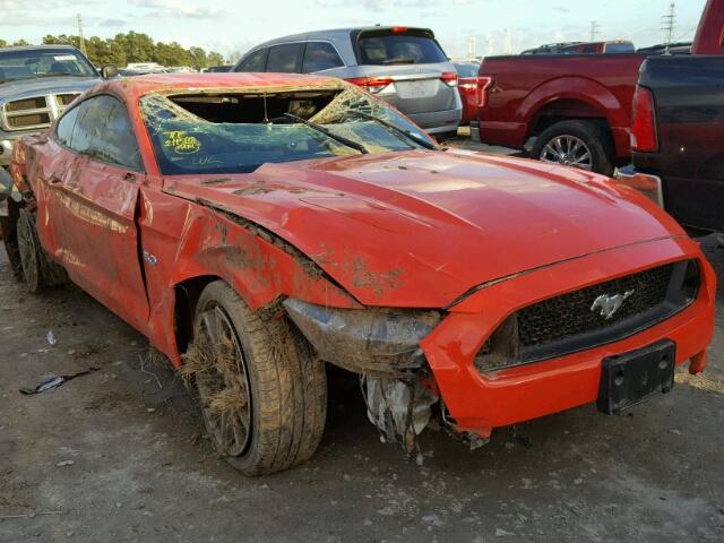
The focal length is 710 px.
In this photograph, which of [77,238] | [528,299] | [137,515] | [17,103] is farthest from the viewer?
[17,103]

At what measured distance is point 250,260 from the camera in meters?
2.56

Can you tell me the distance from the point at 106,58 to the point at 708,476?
238 feet

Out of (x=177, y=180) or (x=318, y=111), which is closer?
(x=177, y=180)

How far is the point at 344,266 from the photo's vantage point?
2314mm

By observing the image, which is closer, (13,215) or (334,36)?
(13,215)

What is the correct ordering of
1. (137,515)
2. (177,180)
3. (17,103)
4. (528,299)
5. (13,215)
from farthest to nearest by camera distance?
(17,103)
(13,215)
(177,180)
(137,515)
(528,299)

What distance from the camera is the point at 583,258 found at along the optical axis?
2.41 meters

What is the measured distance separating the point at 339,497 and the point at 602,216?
1462 mm

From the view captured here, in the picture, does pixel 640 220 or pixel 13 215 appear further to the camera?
pixel 13 215

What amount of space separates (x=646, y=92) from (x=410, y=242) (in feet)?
9.19

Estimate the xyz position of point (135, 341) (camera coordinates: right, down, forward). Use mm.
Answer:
(-1440, 442, 4492)

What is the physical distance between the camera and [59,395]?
375 centimetres

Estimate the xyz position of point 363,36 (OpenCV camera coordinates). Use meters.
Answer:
(0.02, -3.13, 9.42)

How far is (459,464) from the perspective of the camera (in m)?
2.89

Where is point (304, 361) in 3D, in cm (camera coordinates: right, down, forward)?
(-21, 33, 262)

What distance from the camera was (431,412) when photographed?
7.86 ft

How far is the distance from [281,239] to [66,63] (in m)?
9.64

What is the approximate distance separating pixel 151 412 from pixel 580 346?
2.12 metres

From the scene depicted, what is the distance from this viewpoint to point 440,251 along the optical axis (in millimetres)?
2324

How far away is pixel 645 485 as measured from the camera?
8.84ft

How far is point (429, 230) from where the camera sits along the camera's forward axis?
2439 millimetres

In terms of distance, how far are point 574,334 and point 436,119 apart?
774 cm
